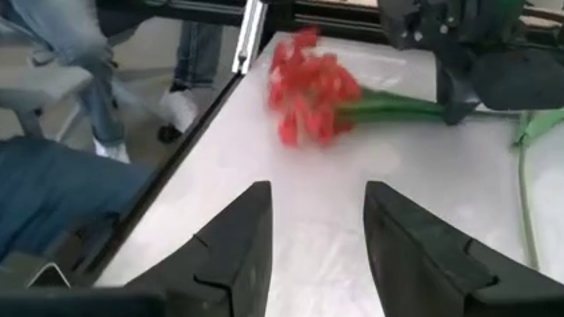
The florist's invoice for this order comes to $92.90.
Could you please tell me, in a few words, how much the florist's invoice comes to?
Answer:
It comes to $92.90.
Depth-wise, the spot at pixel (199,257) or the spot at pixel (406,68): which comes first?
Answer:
The spot at pixel (199,257).
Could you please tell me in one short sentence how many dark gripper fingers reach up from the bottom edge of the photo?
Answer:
There are two dark gripper fingers reaching up from the bottom edge.
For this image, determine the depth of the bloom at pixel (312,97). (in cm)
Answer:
40.7 cm.
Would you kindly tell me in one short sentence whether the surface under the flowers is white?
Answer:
Yes, the surface under the flowers is white.
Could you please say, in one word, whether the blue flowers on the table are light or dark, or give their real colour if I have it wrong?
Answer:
Red
